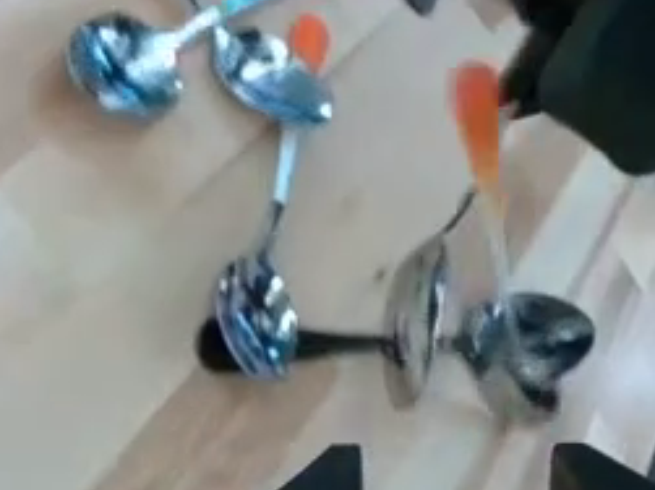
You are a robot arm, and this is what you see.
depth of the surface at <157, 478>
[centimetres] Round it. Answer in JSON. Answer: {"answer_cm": 27}
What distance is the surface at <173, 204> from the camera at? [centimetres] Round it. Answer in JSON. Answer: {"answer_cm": 31}
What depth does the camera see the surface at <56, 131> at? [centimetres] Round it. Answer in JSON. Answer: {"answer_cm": 29}
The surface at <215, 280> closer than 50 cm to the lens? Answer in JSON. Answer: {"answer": true}
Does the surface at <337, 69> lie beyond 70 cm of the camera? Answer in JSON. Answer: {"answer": false}
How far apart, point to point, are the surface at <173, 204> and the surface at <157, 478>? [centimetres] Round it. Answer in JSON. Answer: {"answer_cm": 10}
